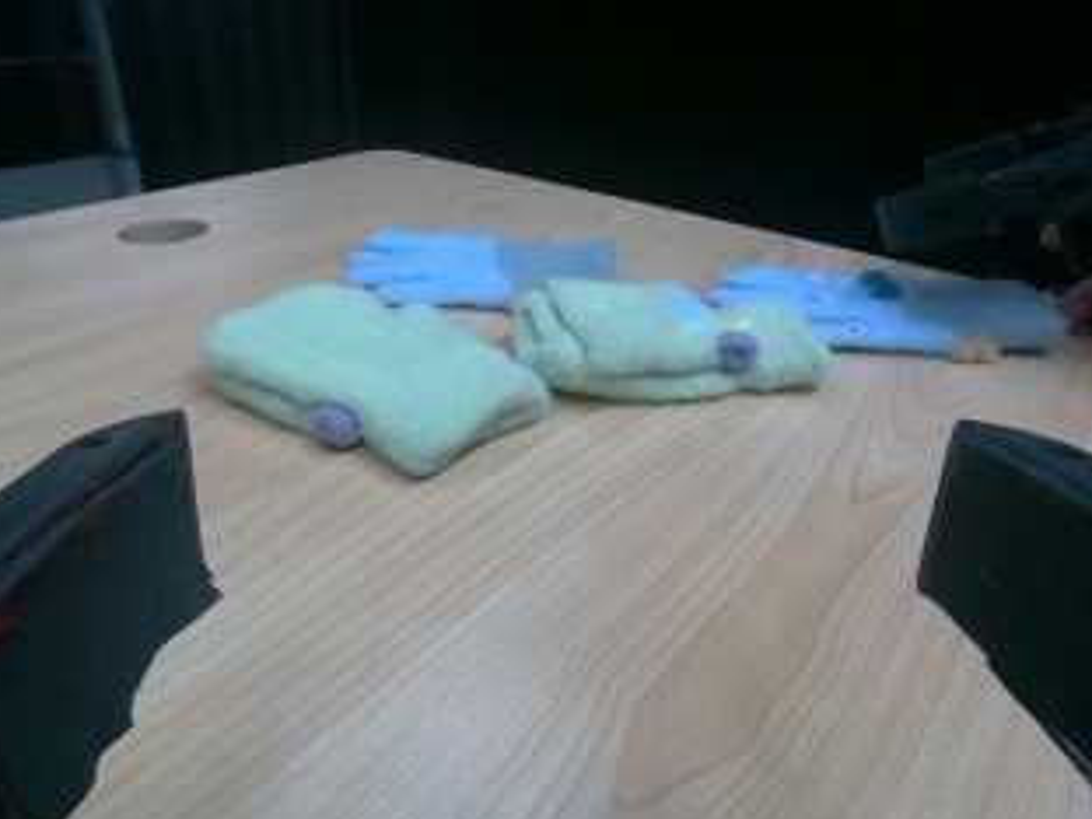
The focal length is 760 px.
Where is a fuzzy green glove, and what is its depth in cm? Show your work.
Position in the image: (358, 372)
Endpoints: (223, 321), (524, 426)
Span in pixels = √((524 − 223)² + (426 − 321)²) = 319 px
True span ≈ 11.3 cm
Distance from the camera = focal length × true span ÷ span in pixels = 760 × 11.3 ÷ 319 = 26.9 cm
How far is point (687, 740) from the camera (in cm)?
15.3
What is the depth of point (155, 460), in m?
0.083
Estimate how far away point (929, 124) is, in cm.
53.2
